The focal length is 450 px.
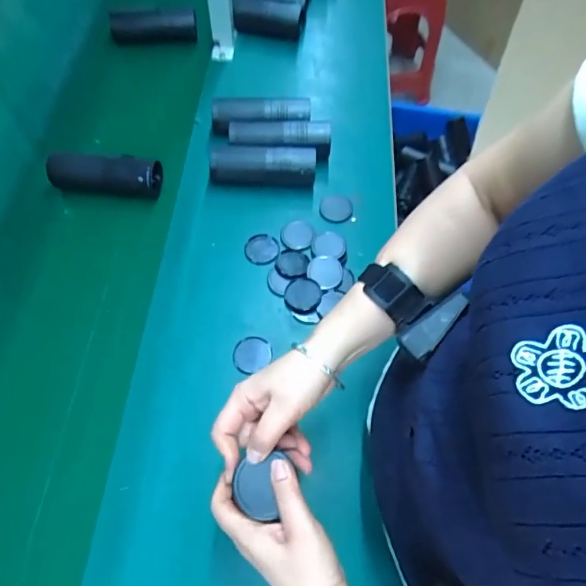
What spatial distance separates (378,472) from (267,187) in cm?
46.8

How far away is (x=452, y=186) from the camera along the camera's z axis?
15.33 inches

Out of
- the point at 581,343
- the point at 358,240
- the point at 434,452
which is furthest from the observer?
the point at 358,240

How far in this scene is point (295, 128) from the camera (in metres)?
0.718

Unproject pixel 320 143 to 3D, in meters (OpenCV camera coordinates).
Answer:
(0.045, -0.238, 0.710)

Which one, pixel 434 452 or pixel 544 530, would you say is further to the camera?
pixel 434 452

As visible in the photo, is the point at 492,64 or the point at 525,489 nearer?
the point at 525,489

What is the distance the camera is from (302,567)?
324 millimetres

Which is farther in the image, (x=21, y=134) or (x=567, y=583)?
(x=21, y=134)

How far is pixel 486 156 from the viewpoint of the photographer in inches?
14.69

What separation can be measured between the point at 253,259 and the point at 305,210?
124 mm

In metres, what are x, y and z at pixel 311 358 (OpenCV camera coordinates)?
(0.015, 0.055, 0.377)

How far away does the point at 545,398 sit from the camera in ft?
0.603

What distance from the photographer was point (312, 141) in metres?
0.703

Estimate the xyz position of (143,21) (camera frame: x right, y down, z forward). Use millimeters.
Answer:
(-306, -556, 910)

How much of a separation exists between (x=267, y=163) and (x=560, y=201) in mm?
520

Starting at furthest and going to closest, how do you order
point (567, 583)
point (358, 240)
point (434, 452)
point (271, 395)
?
point (358, 240) → point (271, 395) → point (434, 452) → point (567, 583)

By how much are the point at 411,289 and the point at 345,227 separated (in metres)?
0.322

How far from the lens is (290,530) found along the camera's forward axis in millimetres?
331

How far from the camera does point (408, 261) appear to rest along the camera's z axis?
0.374 m

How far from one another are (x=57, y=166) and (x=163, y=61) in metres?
0.489

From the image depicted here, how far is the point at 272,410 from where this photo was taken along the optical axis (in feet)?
1.186

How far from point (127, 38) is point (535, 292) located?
3.463 feet
